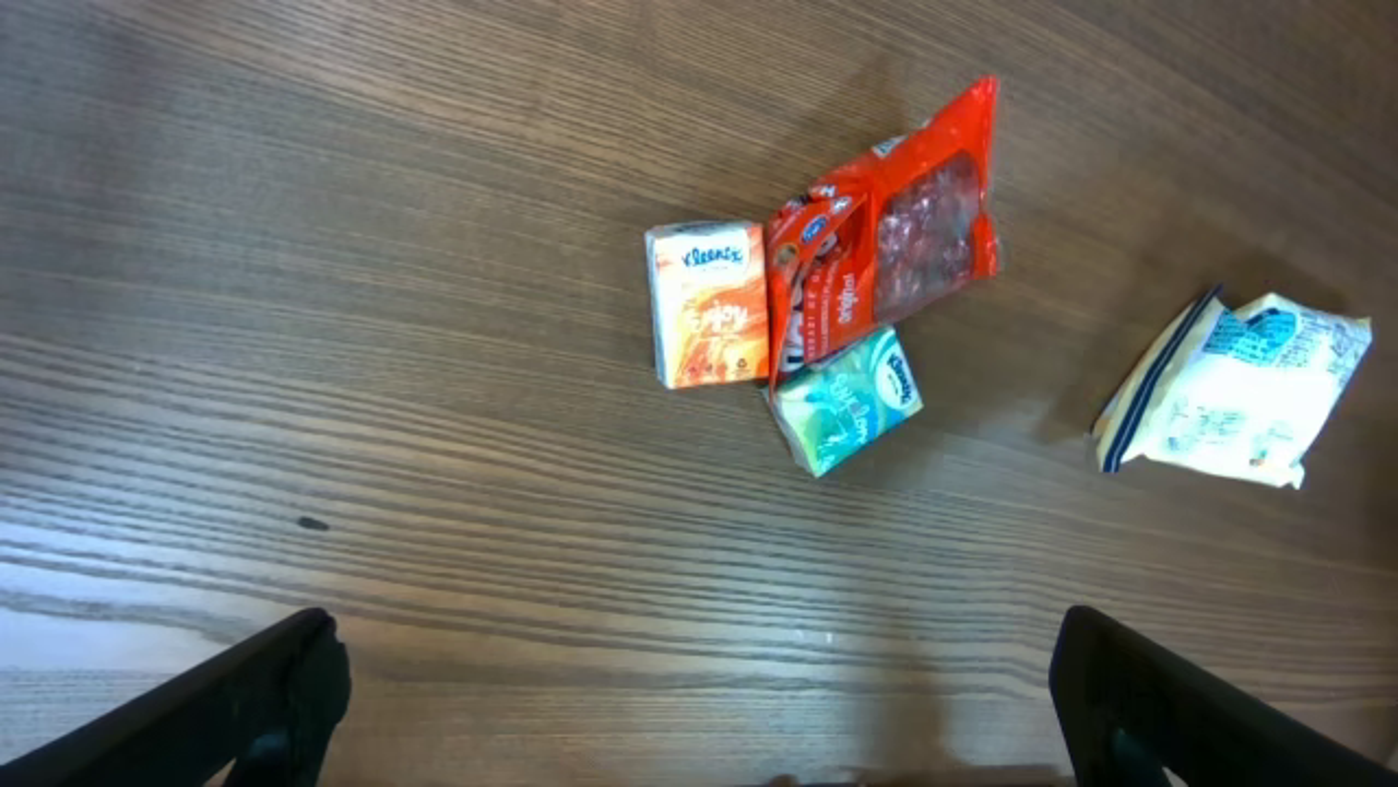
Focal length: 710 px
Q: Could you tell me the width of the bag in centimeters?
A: Around 14.0 cm across.
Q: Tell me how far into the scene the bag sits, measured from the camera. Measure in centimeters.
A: Roughly 43.4 cm.
